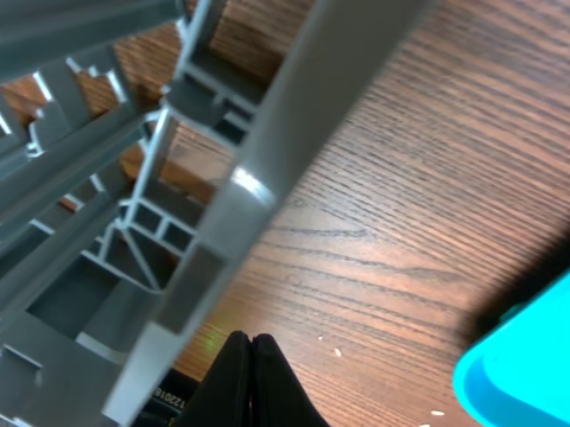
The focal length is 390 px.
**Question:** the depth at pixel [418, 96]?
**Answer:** approximately 14 centimeters

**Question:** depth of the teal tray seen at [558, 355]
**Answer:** approximately 19 centimeters

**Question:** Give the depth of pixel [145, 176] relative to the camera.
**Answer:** approximately 18 centimeters

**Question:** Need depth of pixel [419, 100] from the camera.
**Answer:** approximately 14 centimeters

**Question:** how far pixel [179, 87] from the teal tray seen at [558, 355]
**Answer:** approximately 21 centimeters

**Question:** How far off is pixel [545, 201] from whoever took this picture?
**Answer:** approximately 15 centimeters

